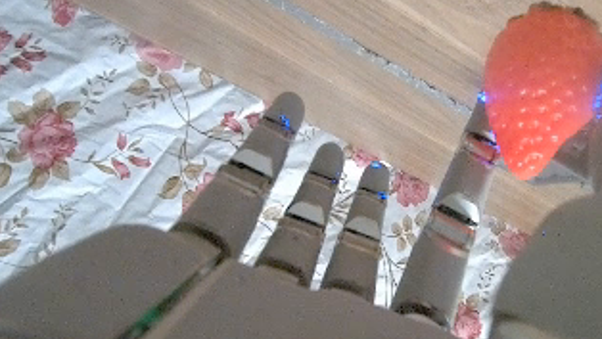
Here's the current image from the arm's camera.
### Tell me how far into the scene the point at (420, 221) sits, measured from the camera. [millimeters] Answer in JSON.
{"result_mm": 610}

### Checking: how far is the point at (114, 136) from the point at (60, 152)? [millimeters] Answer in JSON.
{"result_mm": 55}

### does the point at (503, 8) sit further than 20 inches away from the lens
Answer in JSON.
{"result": false}

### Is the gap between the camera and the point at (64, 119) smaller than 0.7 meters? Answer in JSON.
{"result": true}

